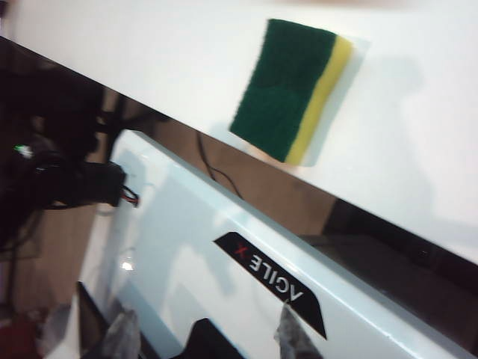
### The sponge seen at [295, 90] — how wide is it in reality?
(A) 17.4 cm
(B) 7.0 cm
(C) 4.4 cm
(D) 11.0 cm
B

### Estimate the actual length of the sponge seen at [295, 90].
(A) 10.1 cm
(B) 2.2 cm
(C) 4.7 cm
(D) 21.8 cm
A

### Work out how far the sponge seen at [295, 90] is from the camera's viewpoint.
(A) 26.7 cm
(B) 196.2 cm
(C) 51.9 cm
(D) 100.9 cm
A

